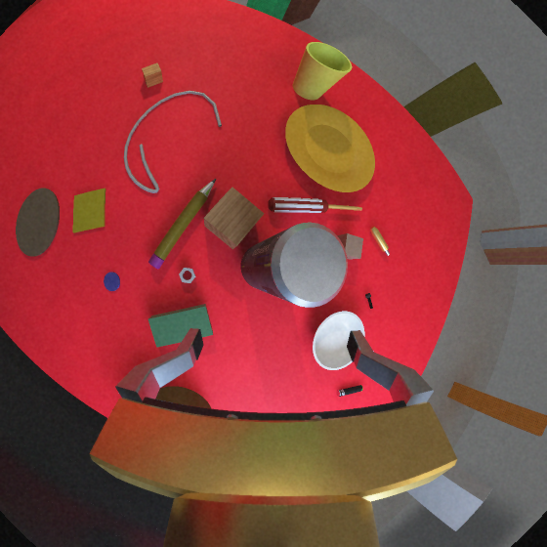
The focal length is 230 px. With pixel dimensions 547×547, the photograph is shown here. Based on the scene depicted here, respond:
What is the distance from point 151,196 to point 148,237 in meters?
0.048

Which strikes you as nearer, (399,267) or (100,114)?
(100,114)

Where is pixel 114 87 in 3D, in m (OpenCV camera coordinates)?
(-0.235, -0.276, 0.191)

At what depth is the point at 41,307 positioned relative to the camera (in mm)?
179

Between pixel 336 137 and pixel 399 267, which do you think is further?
pixel 399 267

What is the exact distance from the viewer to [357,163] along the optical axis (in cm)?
29.2

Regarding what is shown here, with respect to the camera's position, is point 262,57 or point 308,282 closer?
point 308,282

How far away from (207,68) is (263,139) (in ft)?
0.531

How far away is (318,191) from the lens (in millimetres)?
281

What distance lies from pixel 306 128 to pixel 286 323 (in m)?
0.267

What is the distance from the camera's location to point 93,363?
0.664 ft

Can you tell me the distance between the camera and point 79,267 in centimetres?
19.8

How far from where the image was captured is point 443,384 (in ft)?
5.460

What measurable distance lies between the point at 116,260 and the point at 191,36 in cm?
39.9

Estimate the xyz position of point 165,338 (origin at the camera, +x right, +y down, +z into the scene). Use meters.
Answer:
(-0.115, 0.069, 0.215)

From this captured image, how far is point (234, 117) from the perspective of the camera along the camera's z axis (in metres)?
0.247

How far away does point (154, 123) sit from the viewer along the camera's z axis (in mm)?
217
